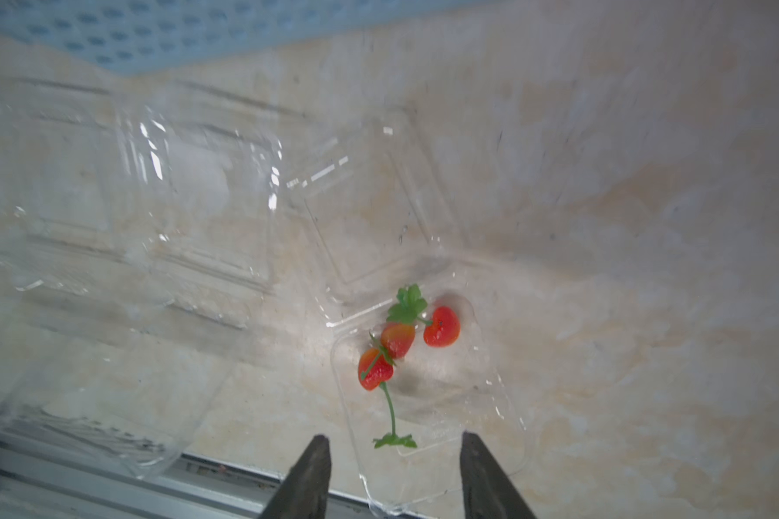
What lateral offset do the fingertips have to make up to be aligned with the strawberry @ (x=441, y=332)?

2.7 centimeters to the right

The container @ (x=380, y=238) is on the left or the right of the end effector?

left

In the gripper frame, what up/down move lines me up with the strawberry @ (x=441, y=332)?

3.2 centimeters down

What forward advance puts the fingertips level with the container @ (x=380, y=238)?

around 12.0 centimeters

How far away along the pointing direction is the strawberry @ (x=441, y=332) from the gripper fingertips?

around 8.9 centimeters

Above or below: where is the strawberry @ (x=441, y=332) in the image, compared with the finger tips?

above

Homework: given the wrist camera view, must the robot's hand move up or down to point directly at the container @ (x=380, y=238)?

up

